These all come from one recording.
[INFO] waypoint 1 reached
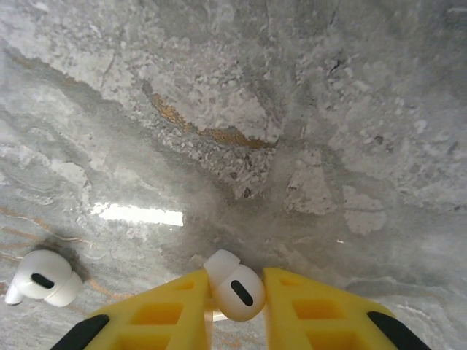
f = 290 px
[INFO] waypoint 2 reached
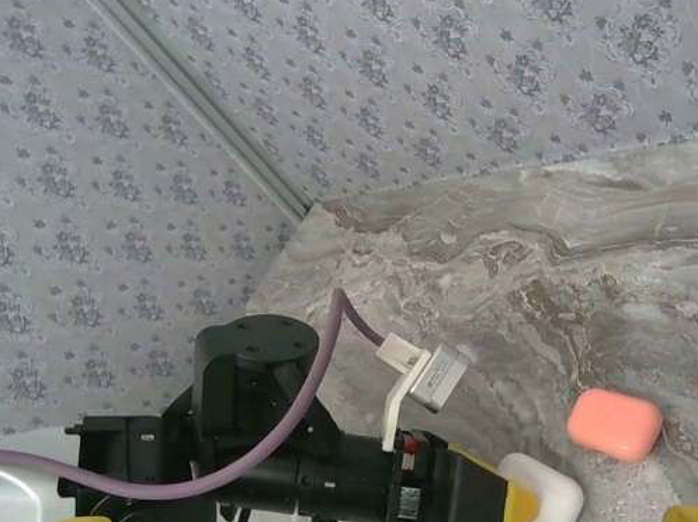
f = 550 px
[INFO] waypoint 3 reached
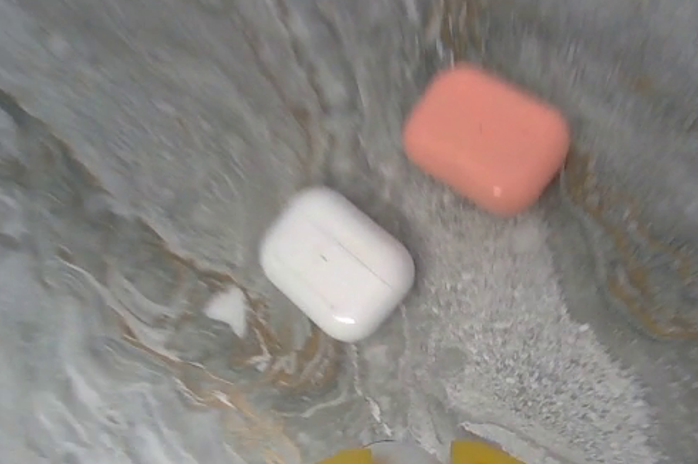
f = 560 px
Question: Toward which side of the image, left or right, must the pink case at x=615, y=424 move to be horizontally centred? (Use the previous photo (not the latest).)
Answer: Left.

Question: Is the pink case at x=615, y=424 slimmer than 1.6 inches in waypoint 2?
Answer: No.

